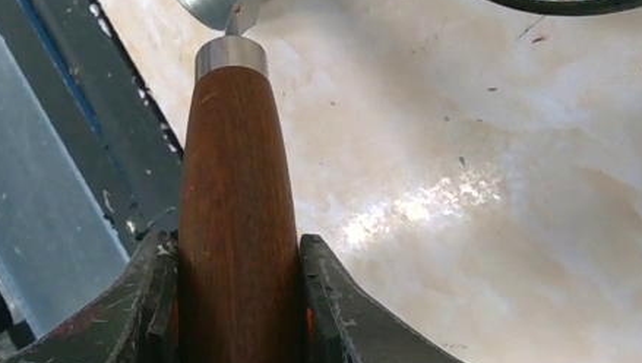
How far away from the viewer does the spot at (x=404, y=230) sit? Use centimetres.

The camera is 21.3 cm from the spot at (x=404, y=230).

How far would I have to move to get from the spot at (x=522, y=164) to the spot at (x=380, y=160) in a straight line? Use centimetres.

About 4.9 cm.

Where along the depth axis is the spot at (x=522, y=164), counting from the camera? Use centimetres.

Roughly 17.0 cm from the viewpoint.

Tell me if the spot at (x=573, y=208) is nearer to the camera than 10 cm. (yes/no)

no

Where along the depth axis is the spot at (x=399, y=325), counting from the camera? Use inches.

It's 3.7 in away.

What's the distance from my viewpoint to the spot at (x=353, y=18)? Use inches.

Close to 7.3 in.

